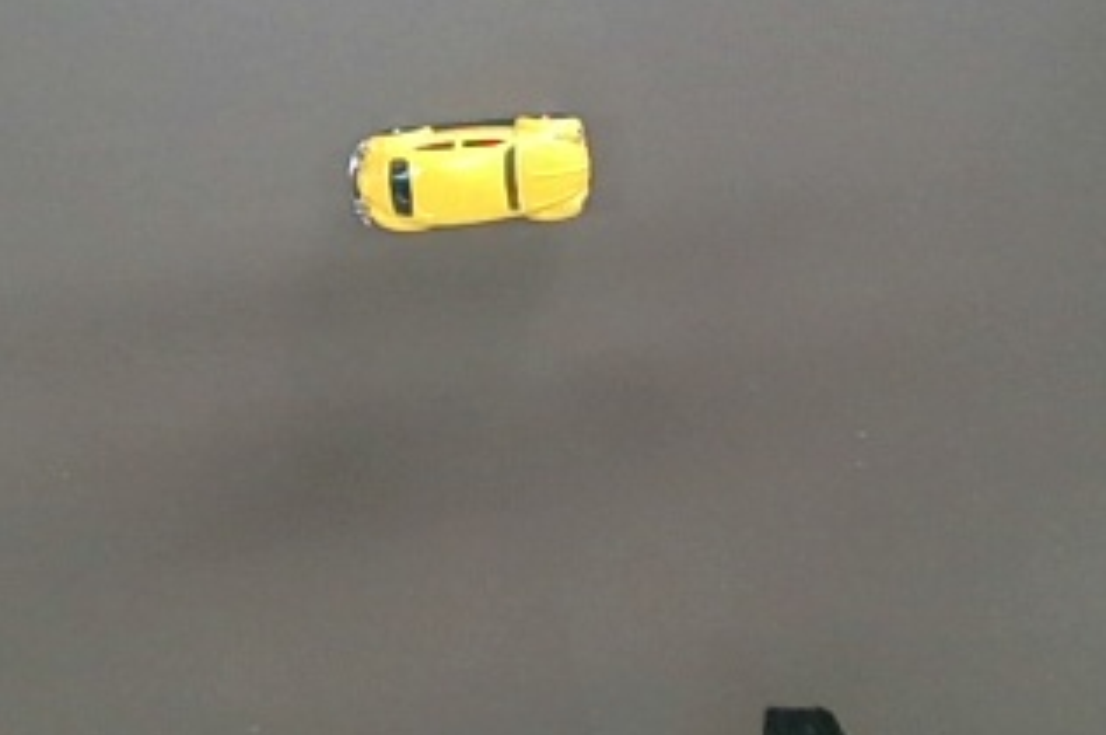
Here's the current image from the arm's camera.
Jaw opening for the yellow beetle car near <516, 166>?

roughly 1.8 inches

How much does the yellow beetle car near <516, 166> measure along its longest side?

roughly 4.2 inches

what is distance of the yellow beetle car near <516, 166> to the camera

roughly 23.8 inches

